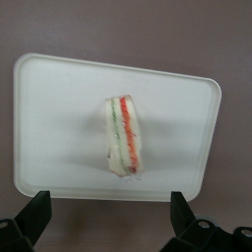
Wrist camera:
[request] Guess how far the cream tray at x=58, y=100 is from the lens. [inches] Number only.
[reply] 14.4
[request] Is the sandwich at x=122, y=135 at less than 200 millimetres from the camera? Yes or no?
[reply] No.
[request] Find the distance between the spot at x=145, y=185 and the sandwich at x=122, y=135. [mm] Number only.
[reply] 138
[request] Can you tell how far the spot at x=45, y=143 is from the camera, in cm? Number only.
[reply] 38.2
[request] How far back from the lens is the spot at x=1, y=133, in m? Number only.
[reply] 0.369
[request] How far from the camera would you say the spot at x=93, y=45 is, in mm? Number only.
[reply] 354
